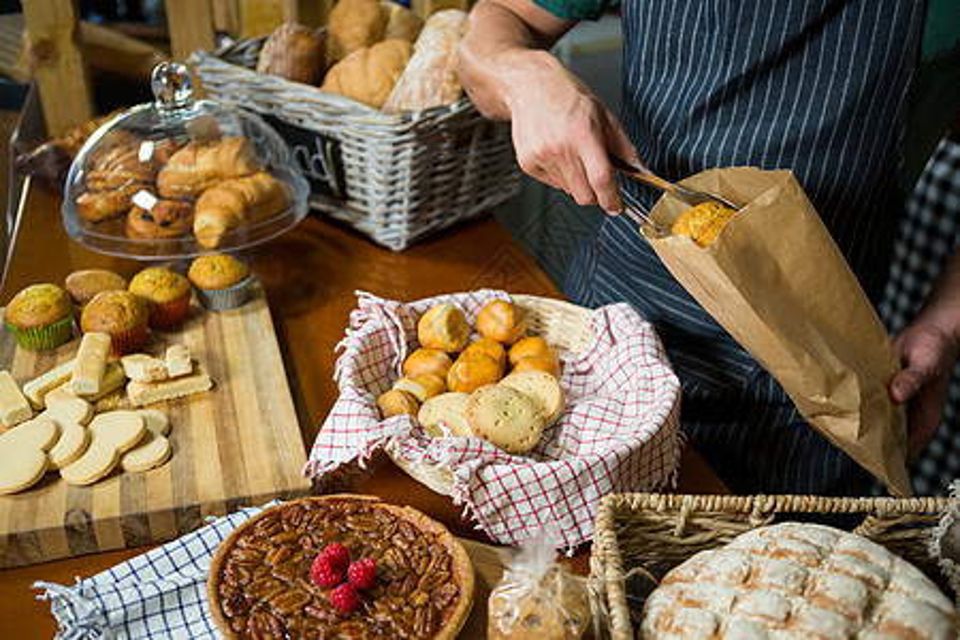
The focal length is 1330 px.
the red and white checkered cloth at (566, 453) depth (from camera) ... 1.27 m.
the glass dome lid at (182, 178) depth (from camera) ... 1.56 m.
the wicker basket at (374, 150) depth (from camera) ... 1.60 m.
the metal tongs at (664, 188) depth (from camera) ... 1.21 m.
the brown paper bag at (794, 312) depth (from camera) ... 1.16 m.
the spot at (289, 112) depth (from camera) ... 1.66 m.
